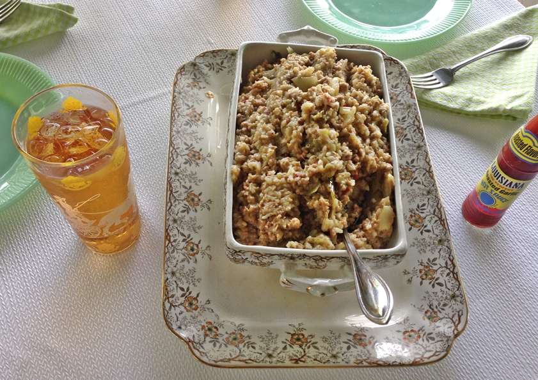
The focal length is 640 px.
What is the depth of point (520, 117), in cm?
75.3
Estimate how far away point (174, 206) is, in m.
0.643
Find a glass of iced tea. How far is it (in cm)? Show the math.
Position in the image: (82, 162)
Edges: (48, 88), (123, 249)
Span in the image = sqrt((123 - 48)^2 + (249 - 88)^2) = 178 px
True span ≈ 16.1 cm
Distance = focal length * true span / span in the image = 640 * 16.1 / 178 = 57.9 cm
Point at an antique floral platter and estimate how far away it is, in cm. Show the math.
Position in the image: (254, 293)
Edges: (167, 173), (451, 344)
Span in the image = sqrt((451 - 167)^2 + (344 - 173)^2) = 332 px
True span ≈ 32.0 cm
Distance = focal length * true span / span in the image = 640 * 32.0 / 332 = 61.7 cm
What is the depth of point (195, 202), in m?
0.655
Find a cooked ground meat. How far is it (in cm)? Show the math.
Position in the image: (311, 155)
Edges: (309, 53), (313, 249)
Span in the image = sqrt((313 - 309)^2 + (249 - 53)^2) = 196 px
True span ≈ 19.0 cm
Distance = focal length * true span / span in the image = 640 * 19.0 / 196 = 62.0 cm
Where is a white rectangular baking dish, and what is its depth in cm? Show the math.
Position in the image: (293, 254)
Edges: (291, 43), (324, 293)
Span in the image = sqrt((324 - 291)^2 + (293 - 43)^2) = 252 px
True span ≈ 22.6 cm
Distance = focal length * true span / span in the image = 640 * 22.6 / 252 = 57.4 cm
